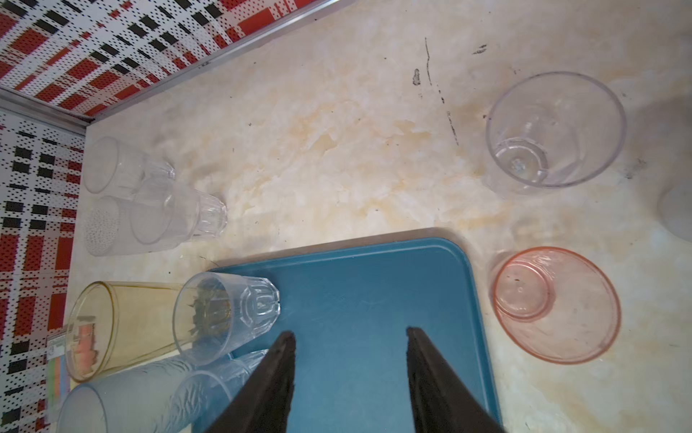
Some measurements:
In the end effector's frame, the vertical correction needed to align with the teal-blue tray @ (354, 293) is 5 inches down.
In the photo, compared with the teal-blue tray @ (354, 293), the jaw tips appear lower.
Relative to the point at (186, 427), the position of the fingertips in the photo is higher.
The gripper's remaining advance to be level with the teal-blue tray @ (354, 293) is 6 inches.
